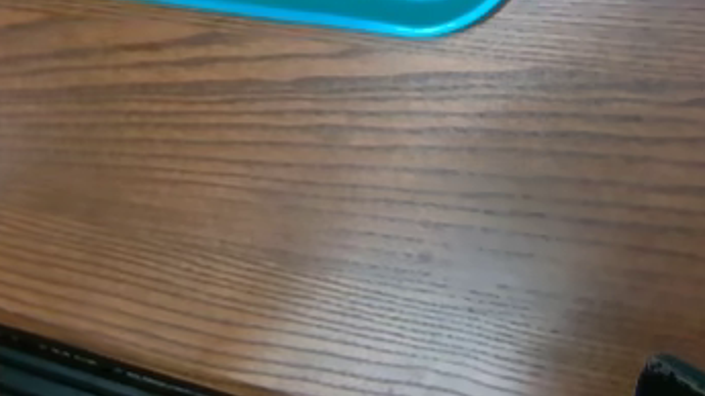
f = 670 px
Along the camera's viewing axis, the spot at column 460, row 294 is 33.1 centimeters out.
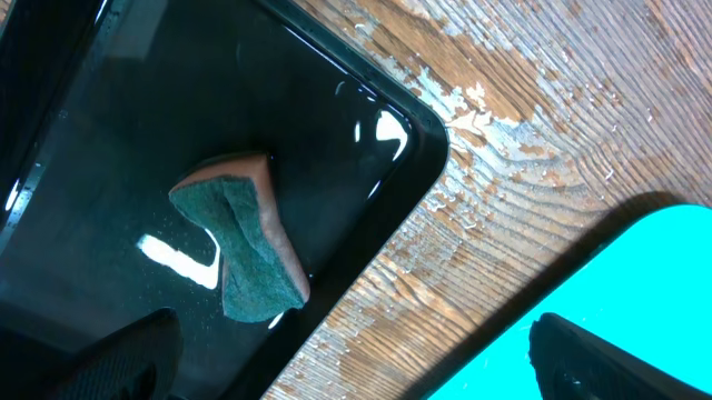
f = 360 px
Along the camera's viewing axis, the spot at column 313, row 55 is 19.0 centimeters out.
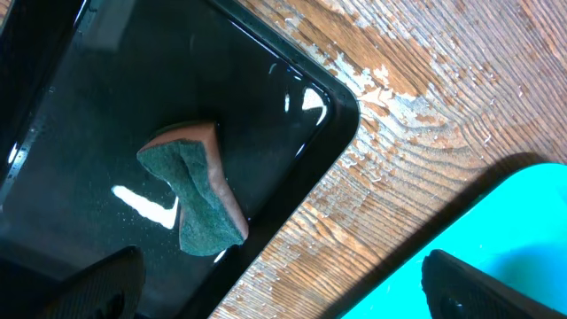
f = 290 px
Along the camera's viewing axis, the spot at column 135, row 225 is 23.0 centimeters out.
